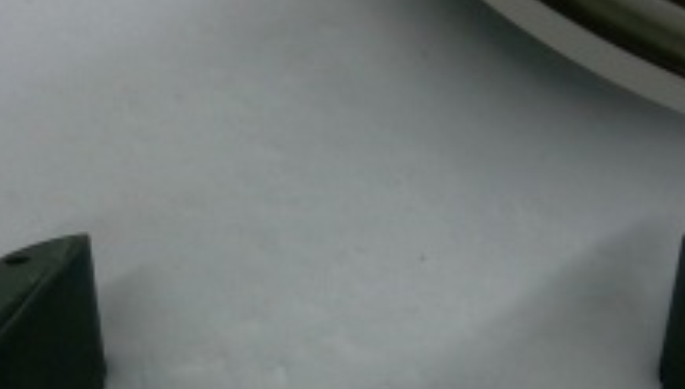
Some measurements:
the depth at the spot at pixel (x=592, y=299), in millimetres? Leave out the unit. 104
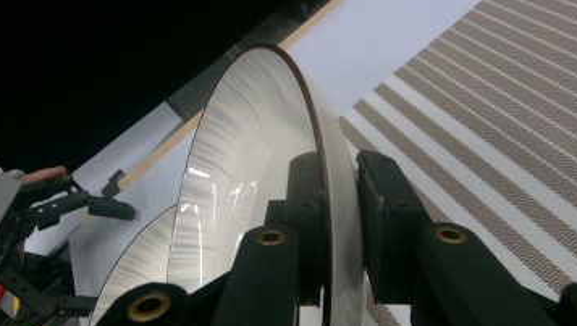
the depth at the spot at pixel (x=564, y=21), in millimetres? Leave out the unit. 247
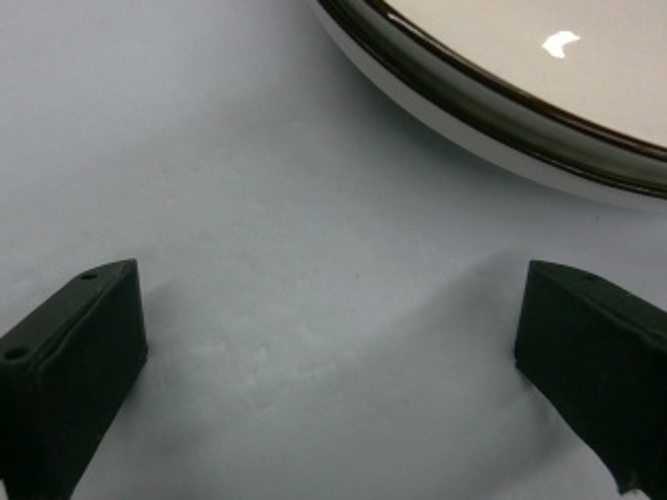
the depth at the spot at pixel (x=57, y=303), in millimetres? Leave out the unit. 68
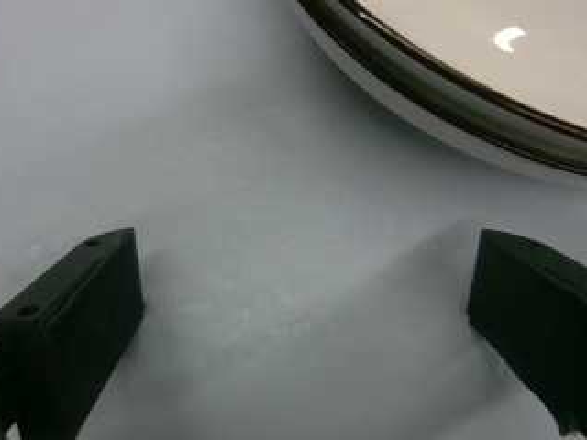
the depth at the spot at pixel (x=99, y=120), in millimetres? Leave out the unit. 114
